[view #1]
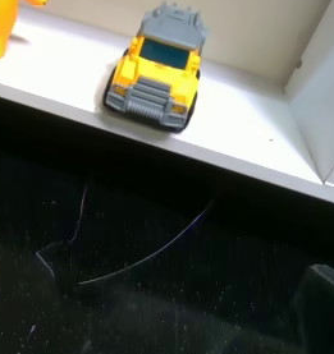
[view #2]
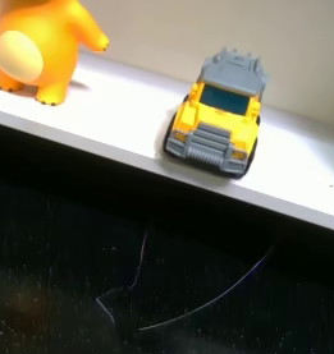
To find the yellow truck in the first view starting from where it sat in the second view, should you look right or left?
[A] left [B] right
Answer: [A] left
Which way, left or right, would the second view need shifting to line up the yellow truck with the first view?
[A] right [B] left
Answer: [B] left
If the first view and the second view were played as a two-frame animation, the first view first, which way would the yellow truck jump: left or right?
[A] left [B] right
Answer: [B] right
